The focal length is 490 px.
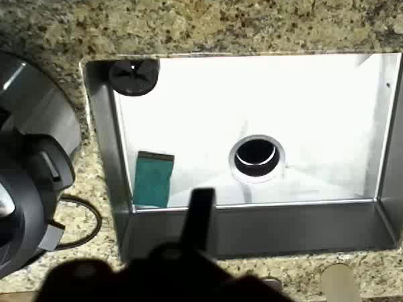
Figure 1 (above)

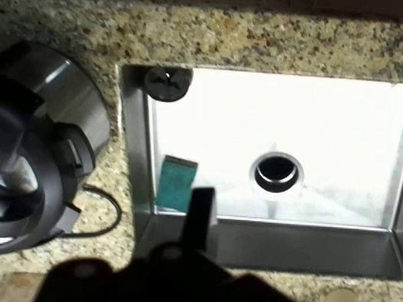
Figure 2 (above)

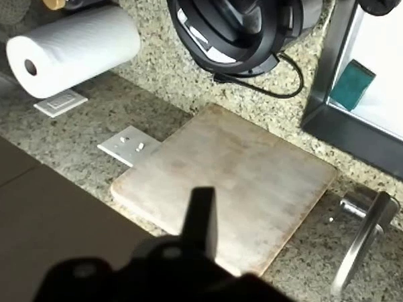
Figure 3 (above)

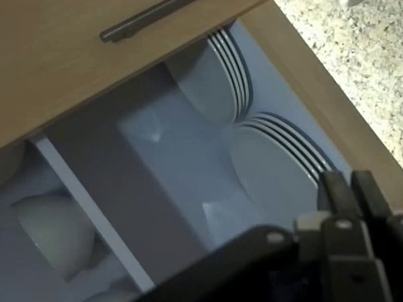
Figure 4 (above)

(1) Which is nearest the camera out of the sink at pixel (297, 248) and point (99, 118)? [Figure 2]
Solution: point (99, 118)
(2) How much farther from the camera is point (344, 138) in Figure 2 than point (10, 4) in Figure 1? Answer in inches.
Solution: 11.9
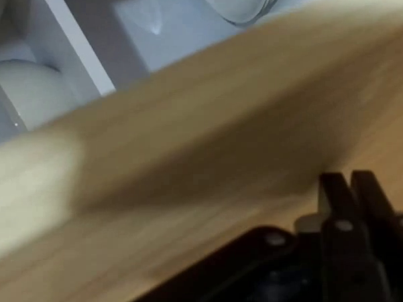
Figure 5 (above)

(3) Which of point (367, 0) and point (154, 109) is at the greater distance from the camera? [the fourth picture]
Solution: point (367, 0)
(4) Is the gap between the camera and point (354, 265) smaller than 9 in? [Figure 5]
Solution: Yes.
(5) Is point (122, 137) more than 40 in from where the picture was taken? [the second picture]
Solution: No.
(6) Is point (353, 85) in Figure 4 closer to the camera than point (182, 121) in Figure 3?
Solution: Yes.
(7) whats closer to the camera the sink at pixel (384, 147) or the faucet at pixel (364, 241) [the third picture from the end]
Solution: faucet
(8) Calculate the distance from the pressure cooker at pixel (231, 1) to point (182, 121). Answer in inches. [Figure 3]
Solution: 22.7
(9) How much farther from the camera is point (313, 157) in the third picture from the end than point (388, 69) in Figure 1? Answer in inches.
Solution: 12.2
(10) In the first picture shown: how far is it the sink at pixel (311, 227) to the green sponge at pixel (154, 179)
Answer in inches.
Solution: 12.7
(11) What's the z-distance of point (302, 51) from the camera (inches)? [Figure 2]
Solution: 27.0
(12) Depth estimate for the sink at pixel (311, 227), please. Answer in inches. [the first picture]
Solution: 37.7
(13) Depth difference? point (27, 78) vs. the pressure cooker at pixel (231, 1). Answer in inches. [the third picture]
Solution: 17.8
